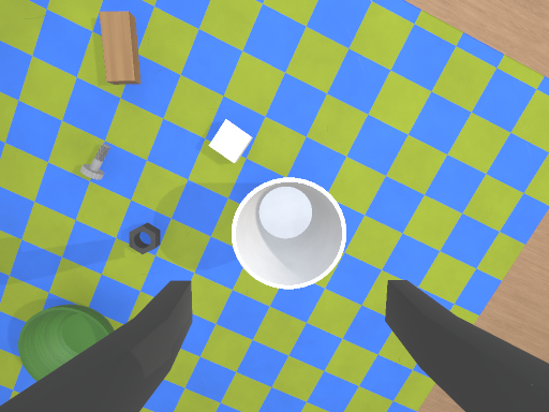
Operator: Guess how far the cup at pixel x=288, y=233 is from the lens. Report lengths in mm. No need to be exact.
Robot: 306 millimeters.
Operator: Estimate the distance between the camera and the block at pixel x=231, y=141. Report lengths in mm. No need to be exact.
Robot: 278 millimeters.
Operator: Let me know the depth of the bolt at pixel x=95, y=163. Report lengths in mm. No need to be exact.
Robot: 286 millimeters.
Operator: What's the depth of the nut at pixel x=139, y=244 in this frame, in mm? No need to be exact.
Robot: 306 millimeters.
